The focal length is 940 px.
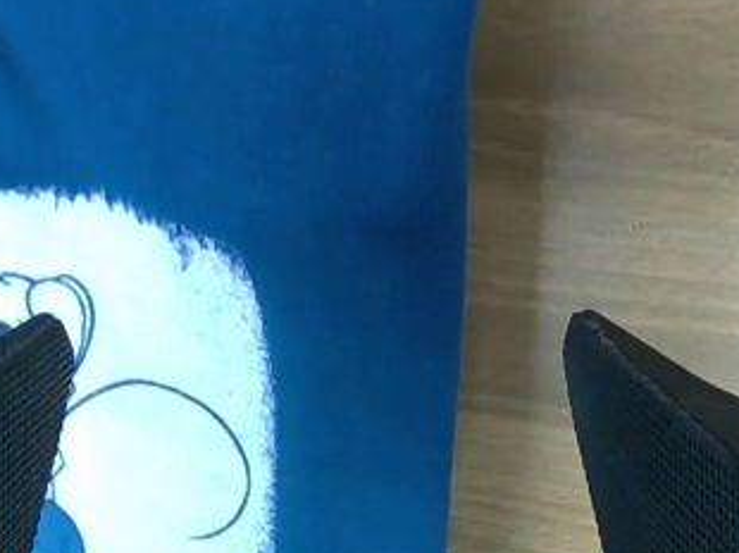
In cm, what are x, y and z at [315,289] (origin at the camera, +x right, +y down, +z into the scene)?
(-1.0, 0.2, 17.9)

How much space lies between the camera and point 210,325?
0.19 metres

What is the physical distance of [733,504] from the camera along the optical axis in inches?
3.49

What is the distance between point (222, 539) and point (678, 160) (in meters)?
0.12

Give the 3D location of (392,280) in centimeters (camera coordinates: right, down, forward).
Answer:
(0.4, 0.0, 17.2)

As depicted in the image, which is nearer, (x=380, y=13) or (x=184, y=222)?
(x=380, y=13)

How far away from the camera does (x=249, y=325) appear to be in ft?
0.62

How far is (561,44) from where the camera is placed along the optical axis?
186 millimetres

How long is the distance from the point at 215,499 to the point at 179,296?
0.04m

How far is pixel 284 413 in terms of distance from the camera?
0.19 m

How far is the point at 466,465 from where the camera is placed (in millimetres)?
234

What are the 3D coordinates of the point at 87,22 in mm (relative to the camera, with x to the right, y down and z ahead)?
(-56, -50, 180)

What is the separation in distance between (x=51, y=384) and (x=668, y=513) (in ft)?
0.29

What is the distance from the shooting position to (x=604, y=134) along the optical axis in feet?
0.62

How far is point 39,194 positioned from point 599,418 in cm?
13.4

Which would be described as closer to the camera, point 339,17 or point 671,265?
point 339,17

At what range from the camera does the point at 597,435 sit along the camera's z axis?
0.14m

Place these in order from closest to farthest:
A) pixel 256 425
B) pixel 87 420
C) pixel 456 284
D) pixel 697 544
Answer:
pixel 697 544 → pixel 456 284 → pixel 256 425 → pixel 87 420

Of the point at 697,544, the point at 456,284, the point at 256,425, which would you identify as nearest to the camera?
the point at 697,544

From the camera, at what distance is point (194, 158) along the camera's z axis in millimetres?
182

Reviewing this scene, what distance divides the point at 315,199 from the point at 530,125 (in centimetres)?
5.2

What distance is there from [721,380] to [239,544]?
109 millimetres

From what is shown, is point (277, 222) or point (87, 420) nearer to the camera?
point (277, 222)
